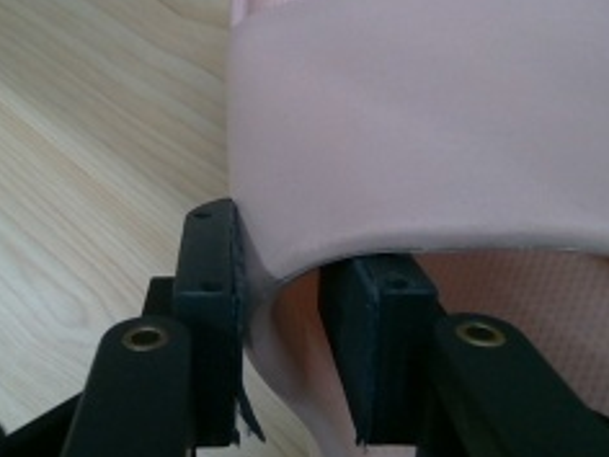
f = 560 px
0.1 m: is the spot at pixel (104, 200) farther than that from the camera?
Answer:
yep
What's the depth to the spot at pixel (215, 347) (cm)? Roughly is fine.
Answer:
7 cm.
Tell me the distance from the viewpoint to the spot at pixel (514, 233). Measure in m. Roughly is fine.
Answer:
Looks like 0.09 m.
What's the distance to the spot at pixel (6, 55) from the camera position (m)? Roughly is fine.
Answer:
About 0.20 m from the camera.
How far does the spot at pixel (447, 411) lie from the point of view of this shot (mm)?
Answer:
Maybe 68 mm.
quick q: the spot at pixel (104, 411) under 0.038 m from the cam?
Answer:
nope
